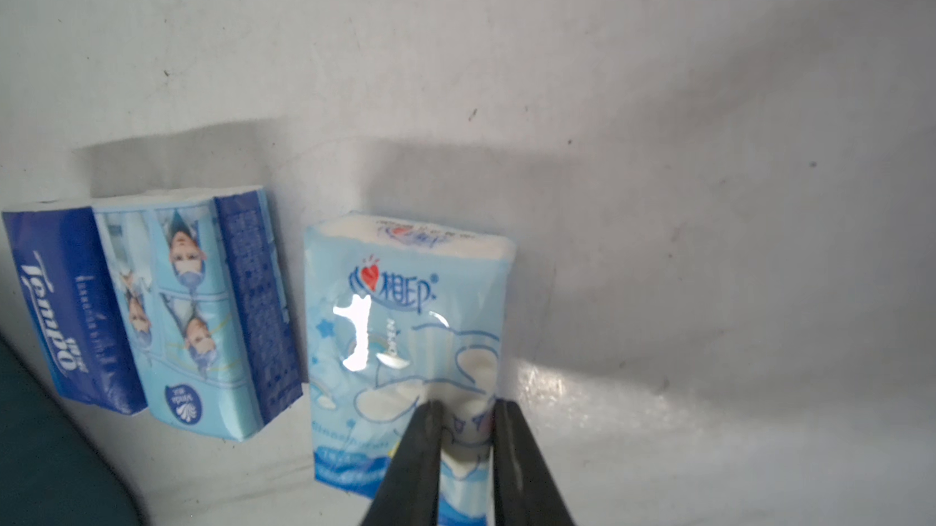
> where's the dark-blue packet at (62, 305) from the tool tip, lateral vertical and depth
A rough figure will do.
14cm to the left, 0cm up, 4cm forward
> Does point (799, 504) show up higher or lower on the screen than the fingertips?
lower
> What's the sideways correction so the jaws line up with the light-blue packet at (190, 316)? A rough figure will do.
8cm to the left
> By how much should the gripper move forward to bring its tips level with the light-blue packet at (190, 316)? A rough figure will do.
2cm
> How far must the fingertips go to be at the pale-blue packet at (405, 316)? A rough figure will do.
3cm
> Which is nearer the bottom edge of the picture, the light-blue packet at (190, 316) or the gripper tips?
the gripper tips
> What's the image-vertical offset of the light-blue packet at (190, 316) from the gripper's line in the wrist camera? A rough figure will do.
1cm up
